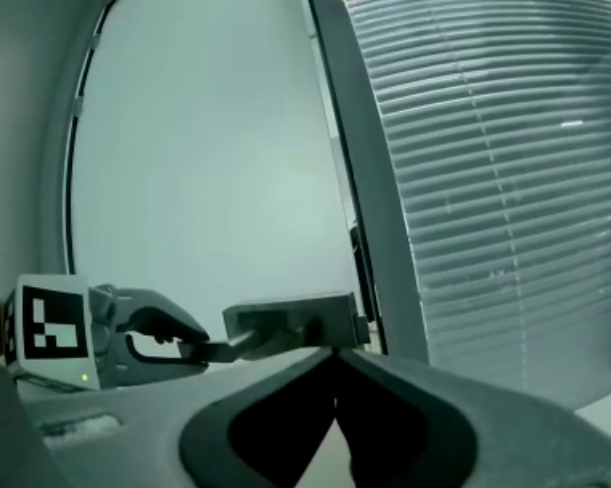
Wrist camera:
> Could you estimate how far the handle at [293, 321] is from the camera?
0.253 metres.
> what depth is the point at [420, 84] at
0.292 metres.
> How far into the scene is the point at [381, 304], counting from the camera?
0.311 metres.
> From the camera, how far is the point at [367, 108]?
0.302 metres.
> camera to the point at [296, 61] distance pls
0.361 metres.
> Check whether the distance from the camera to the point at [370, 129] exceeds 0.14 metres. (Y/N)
Y.
